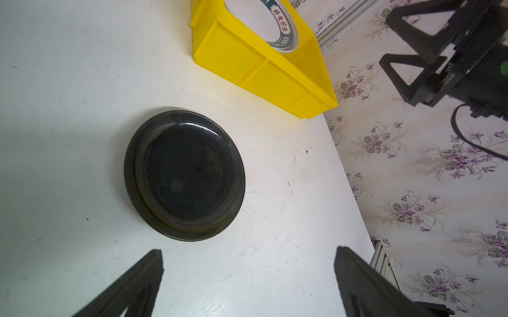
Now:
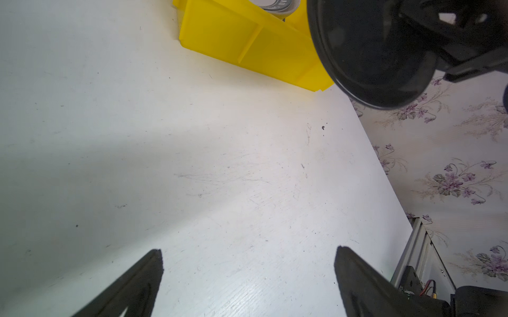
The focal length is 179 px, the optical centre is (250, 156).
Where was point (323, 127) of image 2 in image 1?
[307, 151]
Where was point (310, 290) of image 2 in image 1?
[290, 300]
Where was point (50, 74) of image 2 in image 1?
[74, 70]
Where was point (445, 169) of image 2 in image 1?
[402, 199]
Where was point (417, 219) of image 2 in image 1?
[378, 242]
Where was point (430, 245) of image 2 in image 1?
[388, 266]
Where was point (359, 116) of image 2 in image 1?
[336, 145]
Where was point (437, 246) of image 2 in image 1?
[393, 267]
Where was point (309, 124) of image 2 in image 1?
[296, 147]
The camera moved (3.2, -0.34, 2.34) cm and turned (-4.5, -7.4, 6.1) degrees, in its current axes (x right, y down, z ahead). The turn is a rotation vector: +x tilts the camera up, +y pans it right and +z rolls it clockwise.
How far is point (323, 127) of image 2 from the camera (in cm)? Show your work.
Same point in image 1: (307, 151)
Lens distortion: small
Corrected for the turn = (307, 151) rotated by (4.5, 7.4, -6.1) degrees = (332, 129)
Shift in x = 332 - 323 = 9 px, too small to triangulate
Depth ~ 42.0 cm
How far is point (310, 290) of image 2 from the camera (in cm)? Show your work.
Same point in image 1: (290, 300)
Lens distortion: small, but non-square pixels can throw off triangulation
Depth ~ 25.5 cm
